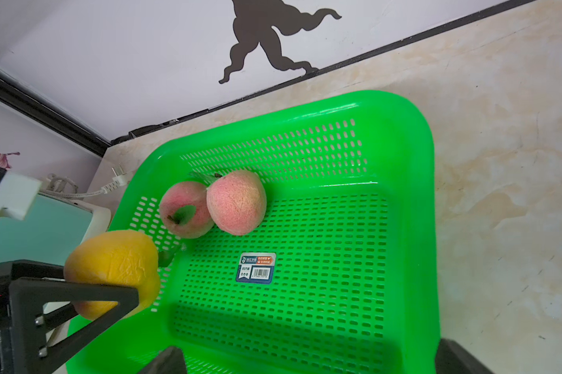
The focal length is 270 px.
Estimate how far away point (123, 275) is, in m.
0.241
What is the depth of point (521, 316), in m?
0.204
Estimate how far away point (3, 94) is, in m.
0.571
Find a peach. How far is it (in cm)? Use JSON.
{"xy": [235, 192], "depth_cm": 30.9}
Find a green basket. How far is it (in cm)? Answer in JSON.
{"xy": [309, 353], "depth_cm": 26.3}
